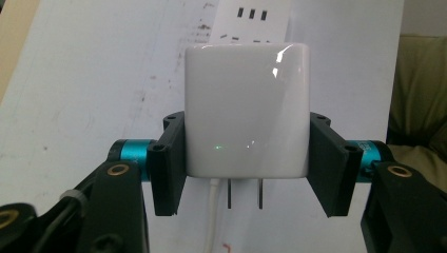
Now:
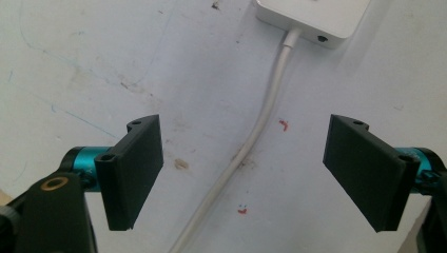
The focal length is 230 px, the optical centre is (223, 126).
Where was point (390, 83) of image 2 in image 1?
[298, 205]
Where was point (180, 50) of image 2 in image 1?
hidden
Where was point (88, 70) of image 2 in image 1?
hidden
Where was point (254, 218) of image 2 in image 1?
out of view
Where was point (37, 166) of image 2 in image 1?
out of view
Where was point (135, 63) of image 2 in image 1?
hidden
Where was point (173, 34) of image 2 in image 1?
hidden
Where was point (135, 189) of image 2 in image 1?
on the gripper
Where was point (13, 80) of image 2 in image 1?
out of view
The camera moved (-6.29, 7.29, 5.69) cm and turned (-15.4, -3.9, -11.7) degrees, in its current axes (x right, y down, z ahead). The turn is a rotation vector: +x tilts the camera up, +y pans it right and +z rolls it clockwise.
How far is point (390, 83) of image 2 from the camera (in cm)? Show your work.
In image 1: (298, 205)
Lens distortion: small
With the camera's turn undone = (298, 205) rotated by (15.4, 3.9, 11.7) degrees = (300, 156)
Disparity in x = 300 - 390 = -90 px
Pixels from centre = 300 - 223 = 77 px
Depth = (focal length · move right - pixels from centre · move ahead) / disparity = (230 · (-6.29) - 77 · 5.69) / (-90) = (-1446.7 - 438.13) / (-90) = -1884.83 / (-90) = 20.9 cm
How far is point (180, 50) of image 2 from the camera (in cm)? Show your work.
In image 1: hidden, so can't triangulate
Depth ≈ 23.4 cm
